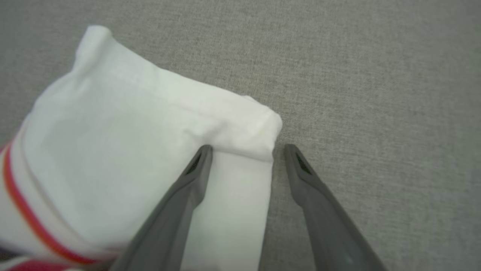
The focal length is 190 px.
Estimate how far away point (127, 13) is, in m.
0.132
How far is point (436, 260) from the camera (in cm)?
8.3
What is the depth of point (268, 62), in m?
0.116
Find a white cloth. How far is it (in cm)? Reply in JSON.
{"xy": [124, 117], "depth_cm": 10.6}
